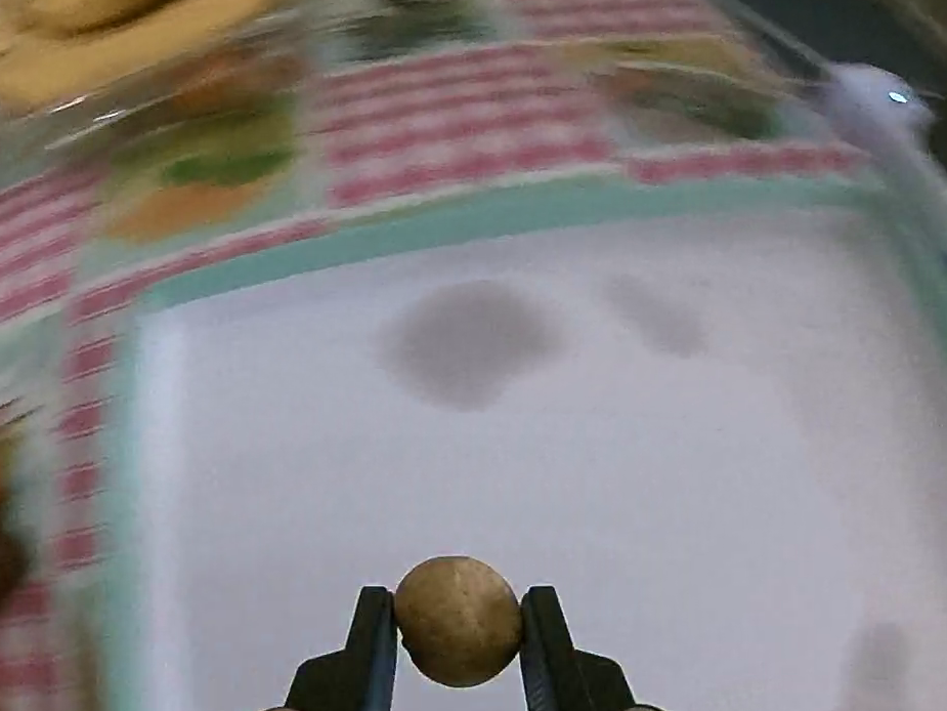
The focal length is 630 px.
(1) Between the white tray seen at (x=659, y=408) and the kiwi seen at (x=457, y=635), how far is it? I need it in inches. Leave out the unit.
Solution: 4.8
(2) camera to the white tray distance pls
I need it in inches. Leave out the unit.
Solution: 7.7
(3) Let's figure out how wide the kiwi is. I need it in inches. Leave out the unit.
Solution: 0.8
